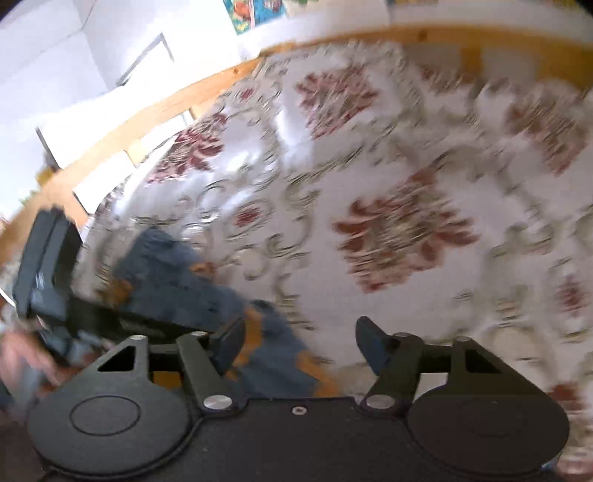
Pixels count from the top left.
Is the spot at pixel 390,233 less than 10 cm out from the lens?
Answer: no
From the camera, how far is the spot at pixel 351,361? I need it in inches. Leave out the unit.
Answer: 7.9
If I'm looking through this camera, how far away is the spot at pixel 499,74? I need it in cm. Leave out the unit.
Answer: 38.0
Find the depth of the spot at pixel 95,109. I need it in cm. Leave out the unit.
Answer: 125.8
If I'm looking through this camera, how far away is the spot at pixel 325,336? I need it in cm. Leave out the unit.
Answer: 22.4
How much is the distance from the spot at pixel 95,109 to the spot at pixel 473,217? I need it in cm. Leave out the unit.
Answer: 206.0
